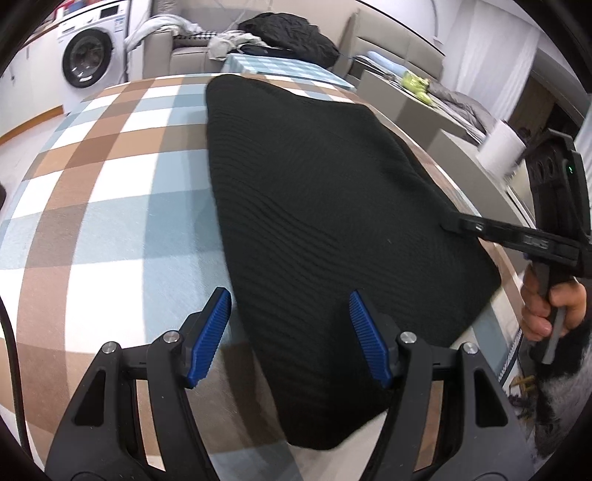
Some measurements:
I'd like the distance from the camera to the checked tablecloth @ column 110, row 192. Give it in meters.
0.190m
does the surface at column 251, row 83 sit closer to the lens than the surface at column 192, row 244 does
Reply YES or NO.
NO
How do the surface at column 294, row 66 and the surface at column 289, row 162 compare, which is closer to the camera?
the surface at column 289, row 162
